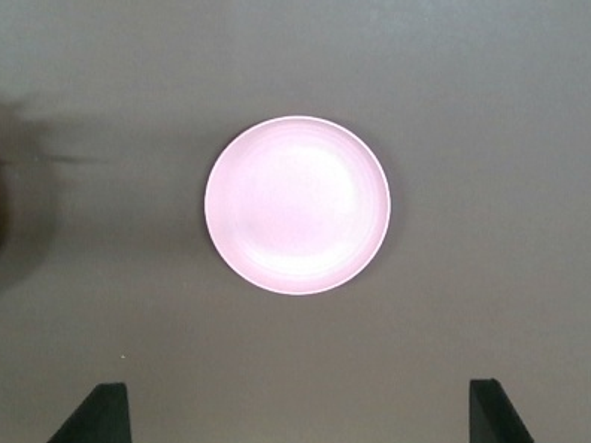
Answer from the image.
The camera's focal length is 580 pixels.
The spot at pixel (x=430, y=434) from the pink plate at (x=297, y=206), distance? A rough figure will do. -> 33cm.
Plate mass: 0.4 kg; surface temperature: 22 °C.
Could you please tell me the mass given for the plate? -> 0.4 kg
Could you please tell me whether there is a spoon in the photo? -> No, there is no spoon in view.
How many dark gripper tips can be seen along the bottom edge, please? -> Two gripper tips.
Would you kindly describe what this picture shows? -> A round, pale pink plate sits on a plain grey-brown surface, with two dark gripper tips at the bottom corners and a dark shadow at the left edge.
